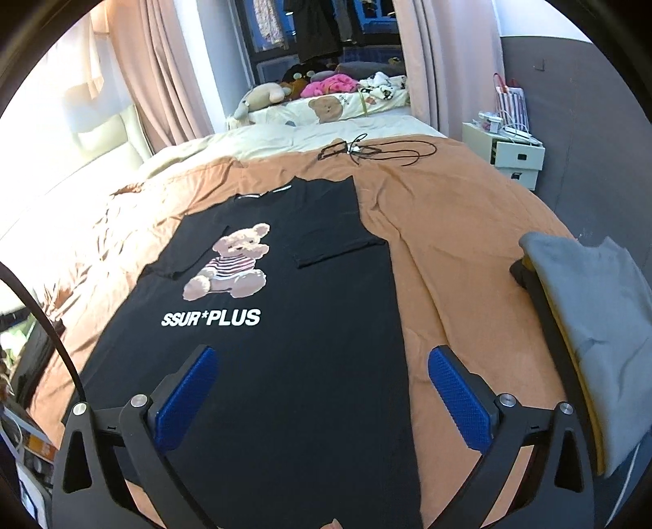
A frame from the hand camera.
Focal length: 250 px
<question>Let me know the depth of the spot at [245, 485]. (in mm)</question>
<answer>Around 192 millimetres</answer>
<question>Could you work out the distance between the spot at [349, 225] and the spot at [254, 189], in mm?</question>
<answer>Around 370 millimetres</answer>
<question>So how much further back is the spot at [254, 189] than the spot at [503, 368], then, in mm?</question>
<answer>Around 475 millimetres</answer>
